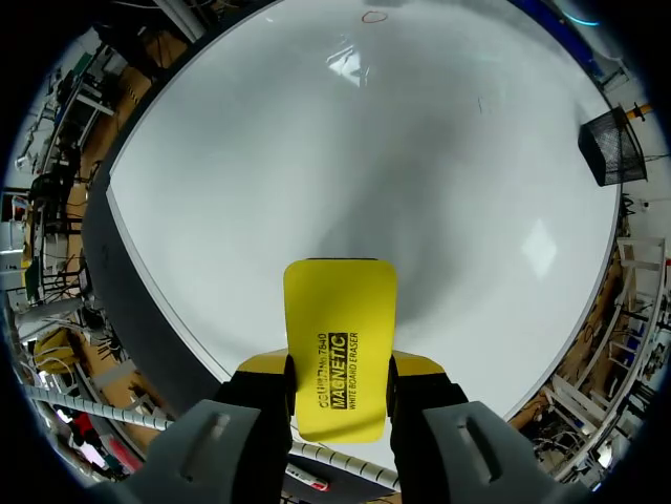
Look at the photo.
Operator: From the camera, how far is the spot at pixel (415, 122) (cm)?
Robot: 13.9 centimetres
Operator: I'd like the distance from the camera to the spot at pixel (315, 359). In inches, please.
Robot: 3.4 inches
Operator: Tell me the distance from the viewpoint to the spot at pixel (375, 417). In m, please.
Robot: 0.087 metres
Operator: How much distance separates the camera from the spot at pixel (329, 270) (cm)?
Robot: 8.7 centimetres
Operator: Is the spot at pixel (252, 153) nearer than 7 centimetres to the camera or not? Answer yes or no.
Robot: No
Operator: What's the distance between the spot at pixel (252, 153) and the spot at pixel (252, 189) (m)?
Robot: 0.030 metres
